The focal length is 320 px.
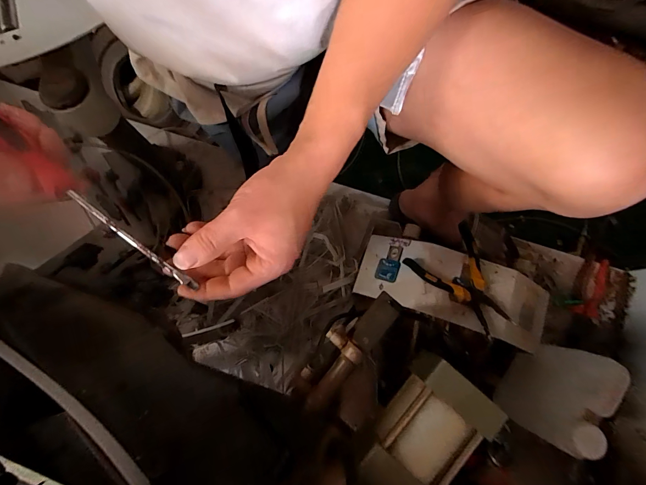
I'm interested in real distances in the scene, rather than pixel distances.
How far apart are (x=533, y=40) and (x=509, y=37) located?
1.8cm

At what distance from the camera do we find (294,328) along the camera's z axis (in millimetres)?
665

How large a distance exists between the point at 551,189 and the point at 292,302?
0.519 metres

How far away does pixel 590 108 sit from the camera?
8.95 inches

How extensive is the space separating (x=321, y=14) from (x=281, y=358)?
1.889 feet

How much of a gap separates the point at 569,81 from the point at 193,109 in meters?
0.429

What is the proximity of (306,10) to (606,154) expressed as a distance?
25.6 centimetres

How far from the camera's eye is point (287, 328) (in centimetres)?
66.8

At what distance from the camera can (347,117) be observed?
0.843 ft

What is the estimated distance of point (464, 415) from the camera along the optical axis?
0.926 ft

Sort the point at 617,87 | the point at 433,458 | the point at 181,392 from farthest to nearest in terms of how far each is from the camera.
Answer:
1. the point at 181,392
2. the point at 433,458
3. the point at 617,87

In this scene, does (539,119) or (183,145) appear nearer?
(539,119)

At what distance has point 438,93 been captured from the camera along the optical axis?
29.9 cm

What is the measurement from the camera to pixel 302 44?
1.037 feet

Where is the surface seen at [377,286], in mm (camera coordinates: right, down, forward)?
(99, 80, 587)

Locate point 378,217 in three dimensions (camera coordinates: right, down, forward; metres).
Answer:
(0.121, -0.054, 0.696)

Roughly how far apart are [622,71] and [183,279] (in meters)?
0.357

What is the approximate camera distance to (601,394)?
450 millimetres

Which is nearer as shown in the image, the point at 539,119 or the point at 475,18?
the point at 539,119

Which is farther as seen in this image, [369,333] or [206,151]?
[206,151]

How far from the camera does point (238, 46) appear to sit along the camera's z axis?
30.6 cm

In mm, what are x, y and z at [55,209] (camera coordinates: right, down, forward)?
(-419, -52, 503)

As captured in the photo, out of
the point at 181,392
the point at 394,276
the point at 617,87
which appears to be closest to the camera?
the point at 617,87
